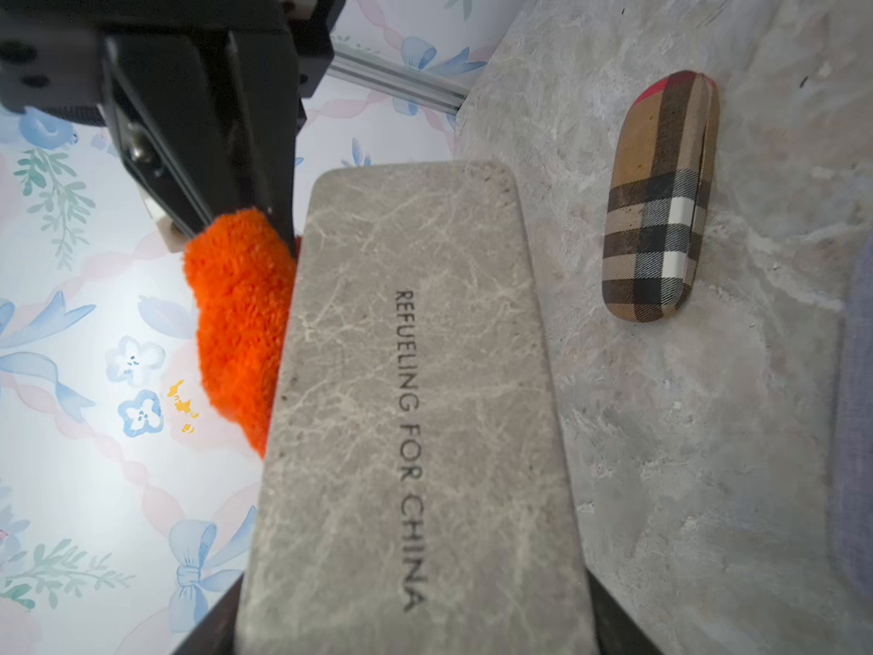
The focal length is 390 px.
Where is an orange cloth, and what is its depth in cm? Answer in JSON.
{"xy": [239, 265], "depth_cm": 10.7}
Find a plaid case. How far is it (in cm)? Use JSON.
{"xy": [663, 170], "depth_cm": 26.4}
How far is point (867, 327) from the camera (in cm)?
16.2
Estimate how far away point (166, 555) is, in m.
0.544
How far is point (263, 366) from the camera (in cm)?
10.2
